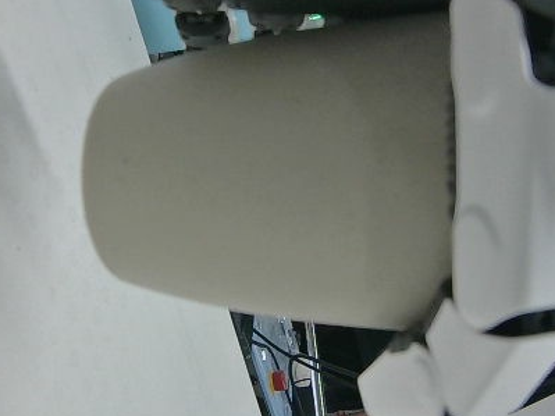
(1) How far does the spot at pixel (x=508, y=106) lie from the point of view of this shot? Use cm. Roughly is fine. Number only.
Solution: 8
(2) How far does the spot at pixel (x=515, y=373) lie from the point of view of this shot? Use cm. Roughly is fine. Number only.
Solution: 9
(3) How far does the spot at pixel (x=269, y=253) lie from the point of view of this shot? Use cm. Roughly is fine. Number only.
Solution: 12
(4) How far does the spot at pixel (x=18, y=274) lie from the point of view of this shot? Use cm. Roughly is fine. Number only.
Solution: 27
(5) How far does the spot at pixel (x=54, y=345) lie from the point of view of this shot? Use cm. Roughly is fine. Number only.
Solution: 29
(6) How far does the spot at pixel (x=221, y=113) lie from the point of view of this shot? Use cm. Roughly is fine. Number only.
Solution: 12
